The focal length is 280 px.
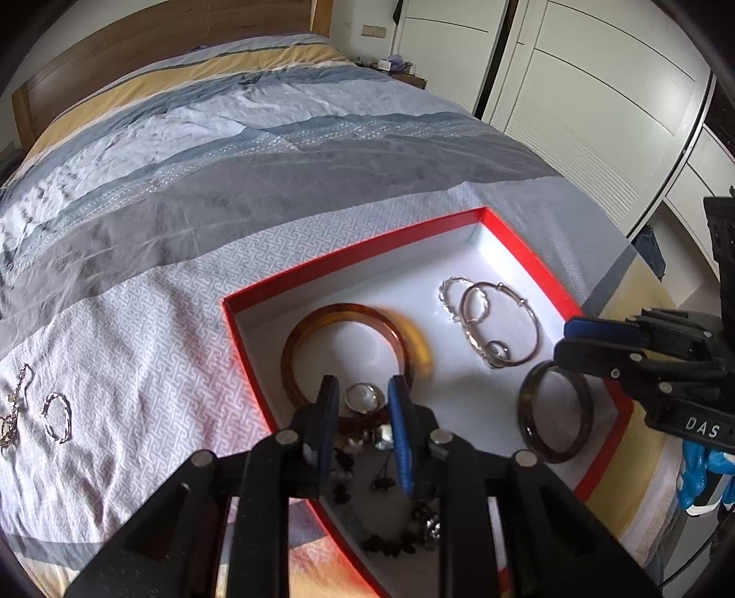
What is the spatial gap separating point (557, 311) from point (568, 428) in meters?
0.089

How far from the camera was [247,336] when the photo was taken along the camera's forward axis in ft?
0.508

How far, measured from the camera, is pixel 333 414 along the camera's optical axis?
9.8cm

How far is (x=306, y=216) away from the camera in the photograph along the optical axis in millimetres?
225

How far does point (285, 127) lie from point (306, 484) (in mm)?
433

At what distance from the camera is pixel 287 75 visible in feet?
2.056

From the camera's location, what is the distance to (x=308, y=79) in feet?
1.944

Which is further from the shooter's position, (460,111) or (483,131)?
(460,111)

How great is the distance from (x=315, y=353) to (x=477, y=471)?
0.118 metres

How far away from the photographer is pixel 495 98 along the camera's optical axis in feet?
3.165

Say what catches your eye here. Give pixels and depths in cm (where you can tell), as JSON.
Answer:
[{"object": "twisted silver ring", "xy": [58, 416]}, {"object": "amber bangle", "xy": [298, 348]}, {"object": "pale-stone ring", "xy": [364, 399]}, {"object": "silver chain", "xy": [13, 409]}, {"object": "red box", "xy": [348, 250], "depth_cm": 16.3}, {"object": "dark bangle", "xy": [551, 452]}]

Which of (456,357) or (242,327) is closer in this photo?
(242,327)

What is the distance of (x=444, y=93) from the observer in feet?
3.881

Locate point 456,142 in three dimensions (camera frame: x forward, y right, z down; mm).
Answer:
(380, 149, -269)

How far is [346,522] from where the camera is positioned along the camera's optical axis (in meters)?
0.114

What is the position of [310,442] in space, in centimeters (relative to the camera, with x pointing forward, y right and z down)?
(7.7, -1.6, 4.0)

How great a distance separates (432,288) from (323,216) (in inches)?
4.22

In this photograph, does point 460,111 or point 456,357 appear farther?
point 460,111
